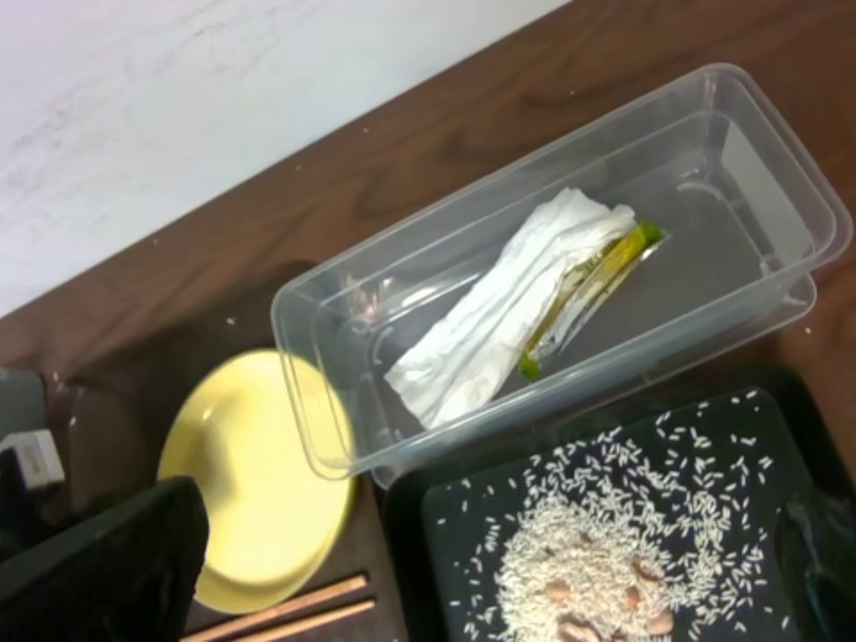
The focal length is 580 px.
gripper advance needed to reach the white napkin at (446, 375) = 28 cm
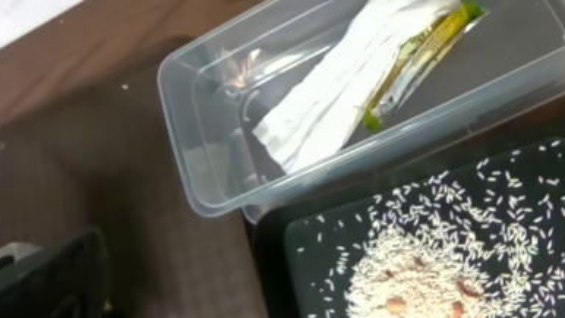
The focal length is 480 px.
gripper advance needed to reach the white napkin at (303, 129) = 29 cm
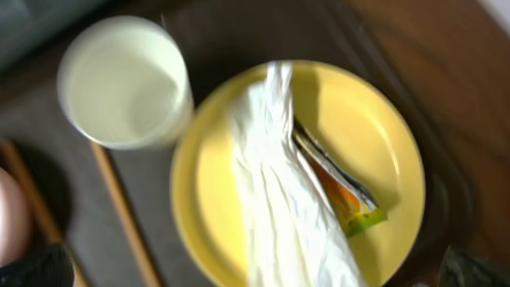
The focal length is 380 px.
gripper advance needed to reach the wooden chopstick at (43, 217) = 18 cm
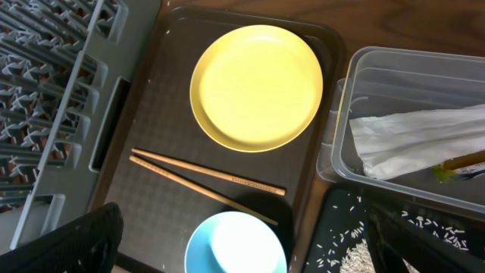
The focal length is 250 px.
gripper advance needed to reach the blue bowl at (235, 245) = 16 cm
